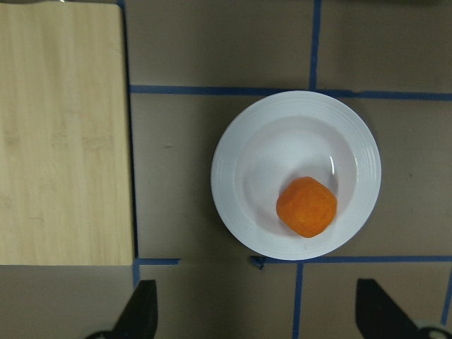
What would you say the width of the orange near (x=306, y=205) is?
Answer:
69 mm
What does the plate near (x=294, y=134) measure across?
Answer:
224 mm
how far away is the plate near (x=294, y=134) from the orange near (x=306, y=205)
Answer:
98 mm
